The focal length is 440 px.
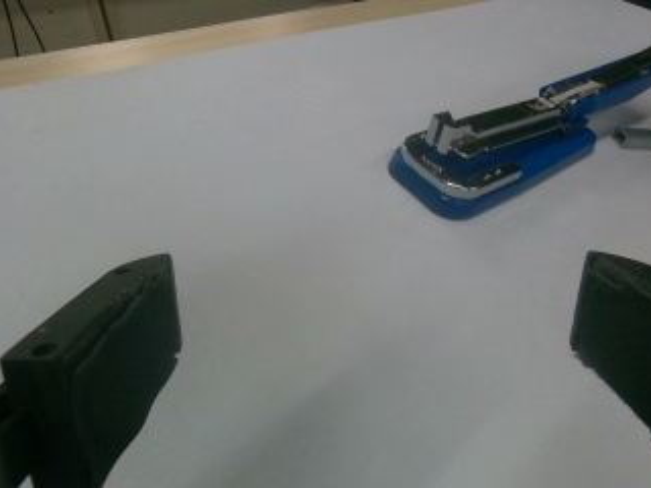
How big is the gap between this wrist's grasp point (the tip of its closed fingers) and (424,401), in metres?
0.067

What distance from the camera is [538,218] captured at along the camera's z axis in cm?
22.5

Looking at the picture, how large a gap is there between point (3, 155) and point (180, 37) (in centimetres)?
22.6

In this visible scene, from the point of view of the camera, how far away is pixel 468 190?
212mm

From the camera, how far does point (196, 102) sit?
0.278m

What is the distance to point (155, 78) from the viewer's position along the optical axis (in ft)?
0.969

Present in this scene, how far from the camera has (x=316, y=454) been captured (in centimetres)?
13.8

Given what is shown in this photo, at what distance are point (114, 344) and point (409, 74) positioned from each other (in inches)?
12.39

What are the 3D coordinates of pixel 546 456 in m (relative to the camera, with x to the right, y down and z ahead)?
(0.072, 0.070, 0.143)

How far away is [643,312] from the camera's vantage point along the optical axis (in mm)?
73

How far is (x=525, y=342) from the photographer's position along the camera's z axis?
0.172 meters

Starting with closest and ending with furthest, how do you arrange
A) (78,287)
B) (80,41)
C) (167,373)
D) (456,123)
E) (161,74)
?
(167,373)
(78,287)
(456,123)
(161,74)
(80,41)

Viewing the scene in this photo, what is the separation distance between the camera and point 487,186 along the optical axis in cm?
21.6

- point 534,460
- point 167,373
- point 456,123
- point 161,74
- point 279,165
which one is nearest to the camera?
point 167,373

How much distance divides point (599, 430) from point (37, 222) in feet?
0.789

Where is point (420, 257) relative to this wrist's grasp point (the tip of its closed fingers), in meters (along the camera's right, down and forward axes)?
(0.032, 0.000, 0.088)

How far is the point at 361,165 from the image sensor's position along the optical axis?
0.245 m

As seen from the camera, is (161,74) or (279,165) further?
(161,74)

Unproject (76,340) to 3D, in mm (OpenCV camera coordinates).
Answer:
(-35, 14, 62)

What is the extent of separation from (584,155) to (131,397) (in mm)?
283

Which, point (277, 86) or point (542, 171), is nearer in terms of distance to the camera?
point (542, 171)

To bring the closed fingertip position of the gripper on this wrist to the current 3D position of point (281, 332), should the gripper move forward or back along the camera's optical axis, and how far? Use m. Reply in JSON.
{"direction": "forward", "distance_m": 0.055}

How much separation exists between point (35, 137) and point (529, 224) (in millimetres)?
268

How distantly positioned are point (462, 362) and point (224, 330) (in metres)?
0.090

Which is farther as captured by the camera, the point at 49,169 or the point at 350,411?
the point at 49,169

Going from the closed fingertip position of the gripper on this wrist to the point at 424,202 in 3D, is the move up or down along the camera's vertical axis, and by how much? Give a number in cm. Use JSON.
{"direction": "up", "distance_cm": 2.8}

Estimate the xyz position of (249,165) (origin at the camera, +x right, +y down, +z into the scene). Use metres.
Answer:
(-0.041, -0.042, 0.237)
